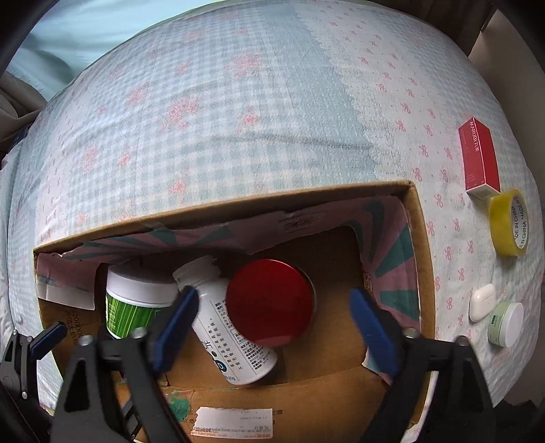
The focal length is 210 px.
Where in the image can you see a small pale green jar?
(505, 323)

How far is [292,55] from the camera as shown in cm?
20.1

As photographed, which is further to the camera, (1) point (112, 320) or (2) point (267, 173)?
(2) point (267, 173)

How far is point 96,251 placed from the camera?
0.12 m

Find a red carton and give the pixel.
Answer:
[479,158]

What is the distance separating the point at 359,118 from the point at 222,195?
167 millimetres

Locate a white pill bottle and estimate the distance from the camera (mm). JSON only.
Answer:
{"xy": [231, 337], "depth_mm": 135}

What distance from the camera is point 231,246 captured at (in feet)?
0.48

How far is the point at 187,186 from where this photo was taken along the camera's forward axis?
19.1cm

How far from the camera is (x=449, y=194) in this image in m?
0.18

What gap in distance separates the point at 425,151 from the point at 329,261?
6.92 inches

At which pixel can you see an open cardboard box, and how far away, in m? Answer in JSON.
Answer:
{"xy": [419, 245], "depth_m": 0.087}

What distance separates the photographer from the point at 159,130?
20.0cm

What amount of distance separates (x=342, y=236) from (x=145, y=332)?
0.528 ft

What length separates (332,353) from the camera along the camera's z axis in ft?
0.55

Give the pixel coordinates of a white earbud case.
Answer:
(480,302)

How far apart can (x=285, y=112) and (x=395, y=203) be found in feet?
0.51

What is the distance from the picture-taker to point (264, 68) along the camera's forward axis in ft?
0.66

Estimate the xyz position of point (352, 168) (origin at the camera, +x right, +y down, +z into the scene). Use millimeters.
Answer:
(77, -63, 185)

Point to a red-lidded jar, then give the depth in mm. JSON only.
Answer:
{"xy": [270, 303], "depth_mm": 120}

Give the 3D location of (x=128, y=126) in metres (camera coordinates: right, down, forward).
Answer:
(-0.194, -0.144, 0.205)

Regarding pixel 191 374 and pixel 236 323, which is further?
pixel 191 374

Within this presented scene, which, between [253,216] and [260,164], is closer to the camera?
[253,216]
